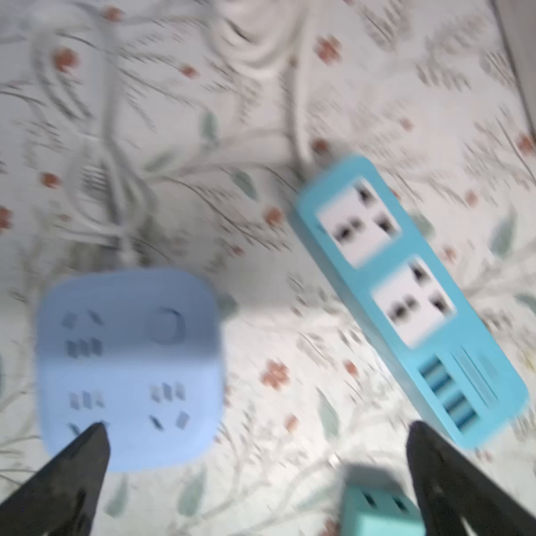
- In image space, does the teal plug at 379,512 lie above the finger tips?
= no
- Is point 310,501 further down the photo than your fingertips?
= yes
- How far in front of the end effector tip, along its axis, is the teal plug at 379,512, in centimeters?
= 3.1
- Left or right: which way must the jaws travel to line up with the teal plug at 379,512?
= right
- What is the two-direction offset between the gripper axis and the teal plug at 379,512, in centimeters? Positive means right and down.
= (7.0, 10.3)
